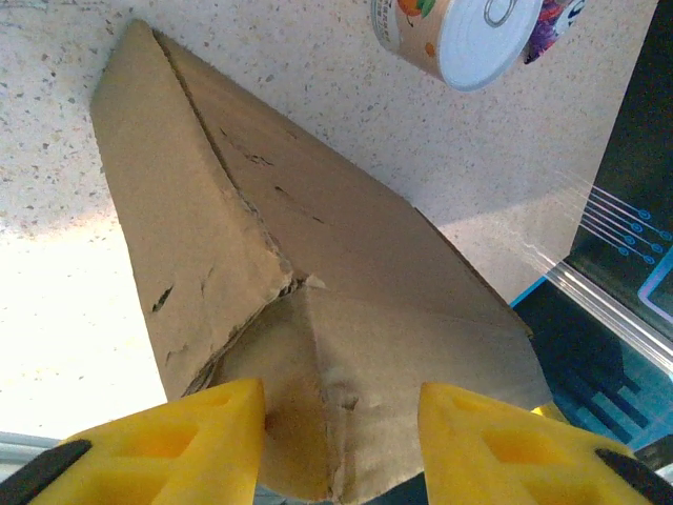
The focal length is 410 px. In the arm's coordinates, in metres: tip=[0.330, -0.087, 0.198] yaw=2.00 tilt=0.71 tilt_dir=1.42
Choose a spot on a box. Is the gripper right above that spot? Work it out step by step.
Box: pixel (286, 270)
Going straight down, the gripper lands at: (335, 393)
Error right in the picture ≈ 0.005 m (measured parallel to the ground, though from here the point appears left of the landing spot)
Error up in the picture ≈ 0.014 m
Picture right, in the arm's axes = (cos(yaw), sin(yaw)) = (cos(2.00), sin(2.00)) = (-0.416, 0.909)
Picture up, in the arm's axes = (-sin(yaw), cos(yaw)) = (-0.909, -0.416)
Move = error right · picture right + error up · picture up = 0.005 · (-0.416, 0.909) + 0.014 · (-0.909, -0.416) = (-0.015, -0.001) m
Target = tip + move = (0.330, -0.087) + (-0.015, -0.001) = (0.315, -0.088) m
Length of the move = √((-0.015)² + (-0.001)²) = 0.015 m
Lined up (within 0.02 m)? 0.015 < 0.02, so yes
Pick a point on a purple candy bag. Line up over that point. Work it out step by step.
Purple candy bag: pixel (557, 18)
Going straight down, the gripper lands at: (335, 393)
Error right in the picture ≈ 0.302 m
Error up in the picture ≈ -0.018 m (measured parallel to the ground, though from here the point appears above the landing spot)
Picture right, in the arm's axes = (cos(yaw), sin(yaw)) = (cos(2.00), sin(2.00)) = (-0.416, 0.909)
Picture up, in the arm's axes = (-sin(yaw), cos(yaw)) = (-0.909, -0.416)
Move = error right · picture right + error up · picture up = 0.302 · (-0.416, 0.909) + (-0.018) · (-0.909, -0.416) = (-0.109, 0.282) m
Target = tip + move = (0.330, -0.087) + (-0.109, 0.282) = (0.221, 0.195) m
Length of the move = √((-0.109)² + 0.282²) = 0.302 m
Already lined up (within 0.02 m)? 0.302 ≥ 0.02, so no
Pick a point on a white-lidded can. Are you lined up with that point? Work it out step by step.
White-lidded can: pixel (464, 41)
Going straight down, the gripper lands at: (335, 393)
Error right in the picture ≈ 0.169 m
Error up in the picture ≈ 0.003 m
Picture right, in the arm's axes = (cos(yaw), sin(yaw)) = (cos(2.00), sin(2.00)) = (-0.416, 0.909)
Picture up, in the arm's axes = (-sin(yaw), cos(yaw)) = (-0.909, -0.416)
Move = error right · picture right + error up · picture up = 0.169 · (-0.416, 0.909) + 0.003 · (-0.909, -0.416) = (-0.073, 0.152) m
Target = tip + move = (0.330, -0.087) + (-0.073, 0.152) = (0.257, 0.065) m
Length of the move = √((-0.073)² + 0.152²) = 0.169 m
Lined up (within 0.02 m)? 0.169 ≥ 0.02, so no
